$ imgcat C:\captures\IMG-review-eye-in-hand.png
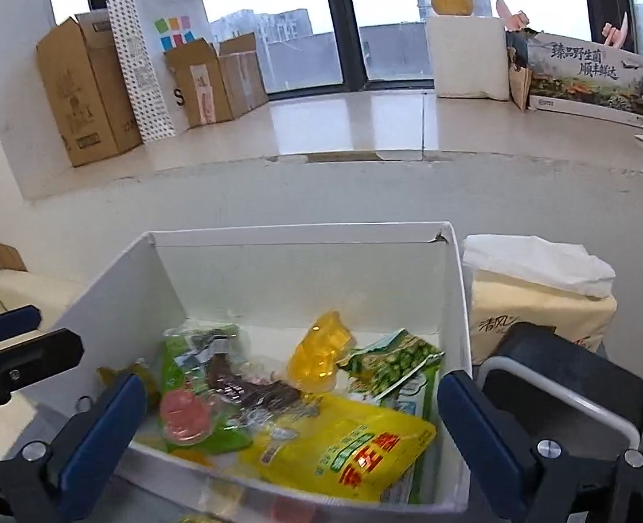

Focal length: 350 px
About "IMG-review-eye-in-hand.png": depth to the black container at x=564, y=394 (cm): 17.1
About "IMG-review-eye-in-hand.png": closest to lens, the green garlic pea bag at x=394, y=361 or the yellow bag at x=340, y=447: yellow bag
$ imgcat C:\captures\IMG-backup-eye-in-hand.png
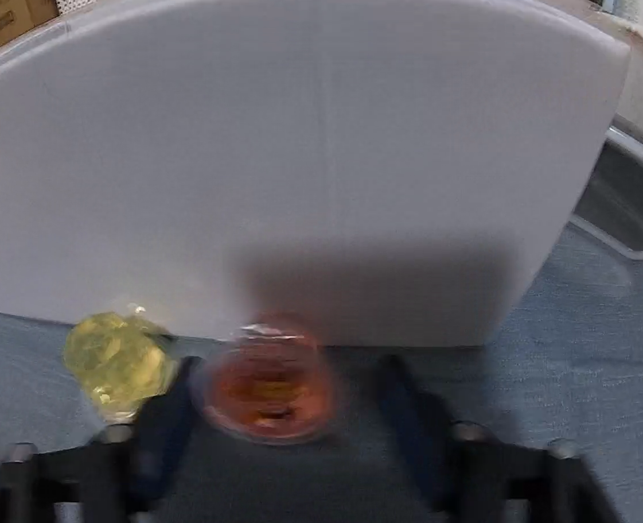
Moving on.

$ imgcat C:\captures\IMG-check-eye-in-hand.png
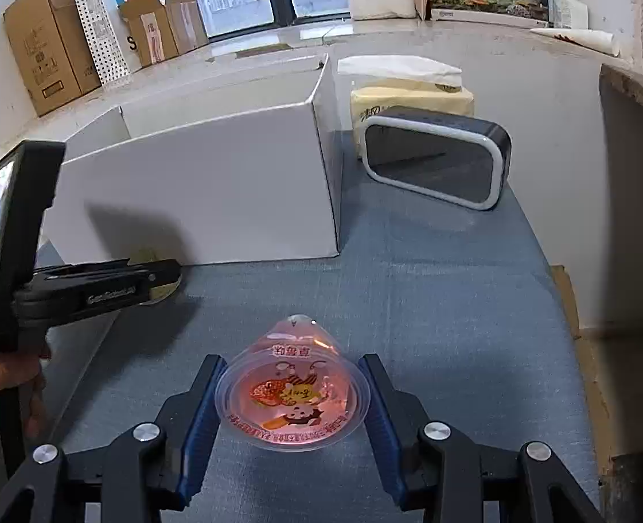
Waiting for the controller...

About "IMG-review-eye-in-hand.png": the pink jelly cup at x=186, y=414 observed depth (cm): 24.0
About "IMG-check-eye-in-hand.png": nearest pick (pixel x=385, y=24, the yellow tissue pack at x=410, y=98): yellow tissue pack at x=410, y=98
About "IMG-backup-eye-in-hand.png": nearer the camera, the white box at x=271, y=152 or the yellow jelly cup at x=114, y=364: white box
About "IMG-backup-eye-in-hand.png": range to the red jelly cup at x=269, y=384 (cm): 10.1
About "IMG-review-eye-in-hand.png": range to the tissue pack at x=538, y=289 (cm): 23.1
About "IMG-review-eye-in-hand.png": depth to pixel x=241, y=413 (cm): 25.1
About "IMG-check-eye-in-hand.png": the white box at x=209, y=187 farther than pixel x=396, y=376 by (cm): 4.3
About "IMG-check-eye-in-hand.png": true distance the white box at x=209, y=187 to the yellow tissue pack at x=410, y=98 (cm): 22.7
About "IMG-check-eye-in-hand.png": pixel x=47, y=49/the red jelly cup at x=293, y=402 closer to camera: red jelly cup at x=293, y=402
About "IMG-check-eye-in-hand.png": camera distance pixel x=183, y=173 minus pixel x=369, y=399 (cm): 12.7
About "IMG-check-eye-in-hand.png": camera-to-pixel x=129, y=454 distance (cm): 6.1
